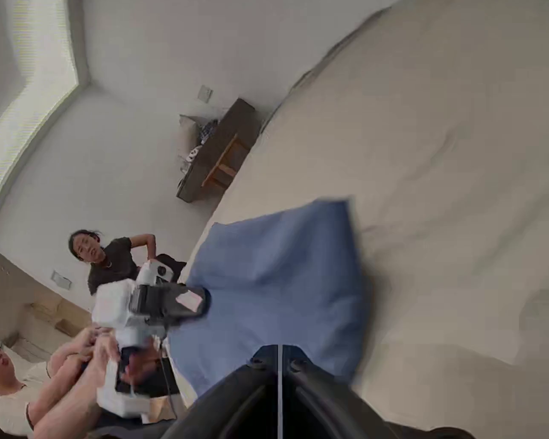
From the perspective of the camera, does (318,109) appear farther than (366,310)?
Yes

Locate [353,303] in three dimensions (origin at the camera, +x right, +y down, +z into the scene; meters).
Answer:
(0.054, 0.056, 0.153)

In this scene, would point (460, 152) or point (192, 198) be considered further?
point (192, 198)

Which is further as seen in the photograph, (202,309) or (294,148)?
(294,148)

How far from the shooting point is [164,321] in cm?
27.1

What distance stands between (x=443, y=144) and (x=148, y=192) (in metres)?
2.378

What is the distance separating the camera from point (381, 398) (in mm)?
118

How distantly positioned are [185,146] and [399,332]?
6.959ft

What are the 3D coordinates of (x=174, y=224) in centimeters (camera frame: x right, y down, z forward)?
(-95.5, 2.9, 220.3)

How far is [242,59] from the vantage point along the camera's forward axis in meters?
1.348

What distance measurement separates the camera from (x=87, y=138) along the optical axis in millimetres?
1896

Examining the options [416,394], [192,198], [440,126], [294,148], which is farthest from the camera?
[192,198]

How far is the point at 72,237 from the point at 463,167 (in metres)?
1.651

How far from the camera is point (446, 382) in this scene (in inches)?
3.60

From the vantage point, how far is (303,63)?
4.056 feet

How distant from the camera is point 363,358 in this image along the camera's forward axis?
14.7cm

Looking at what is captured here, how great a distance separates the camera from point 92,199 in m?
1.885

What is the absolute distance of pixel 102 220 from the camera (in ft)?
6.272

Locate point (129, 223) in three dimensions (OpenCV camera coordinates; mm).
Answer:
(-1357, 4, 2021)

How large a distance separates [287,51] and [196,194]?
1.375 metres

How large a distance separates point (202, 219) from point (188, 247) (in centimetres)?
30.2

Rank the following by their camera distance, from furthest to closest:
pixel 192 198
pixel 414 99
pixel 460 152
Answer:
pixel 192 198 > pixel 414 99 > pixel 460 152

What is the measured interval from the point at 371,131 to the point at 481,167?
194mm
